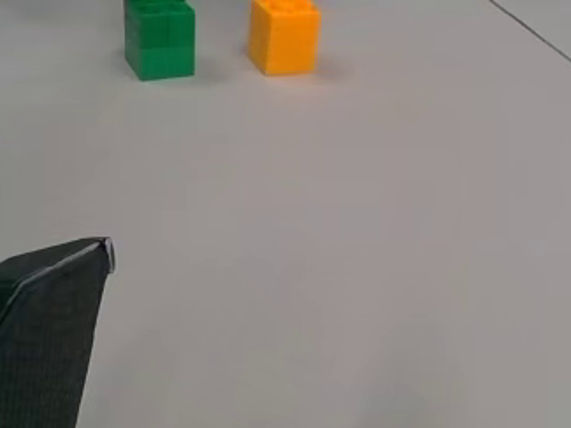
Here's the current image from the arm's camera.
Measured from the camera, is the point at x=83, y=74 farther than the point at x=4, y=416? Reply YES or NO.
YES
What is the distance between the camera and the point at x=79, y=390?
Roughly 3.6 inches.
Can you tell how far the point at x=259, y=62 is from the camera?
Estimated at 15.8 inches.
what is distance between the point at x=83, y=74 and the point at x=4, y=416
I'd say 13.3 inches.
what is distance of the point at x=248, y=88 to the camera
15.2 inches or so.
